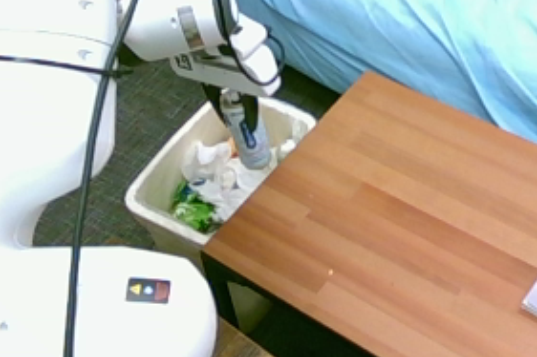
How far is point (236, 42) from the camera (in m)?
1.098
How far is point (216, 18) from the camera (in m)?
0.993
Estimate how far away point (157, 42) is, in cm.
99.1
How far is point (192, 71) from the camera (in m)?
1.213
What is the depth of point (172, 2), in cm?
98.4
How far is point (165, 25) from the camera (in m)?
0.983
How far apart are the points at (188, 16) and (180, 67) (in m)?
0.252
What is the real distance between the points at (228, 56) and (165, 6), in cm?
15.2
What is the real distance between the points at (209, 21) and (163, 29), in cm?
5.9
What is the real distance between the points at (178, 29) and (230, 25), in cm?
6.8
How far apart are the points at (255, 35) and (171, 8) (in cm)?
16.1
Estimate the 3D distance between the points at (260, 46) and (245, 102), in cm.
11.4
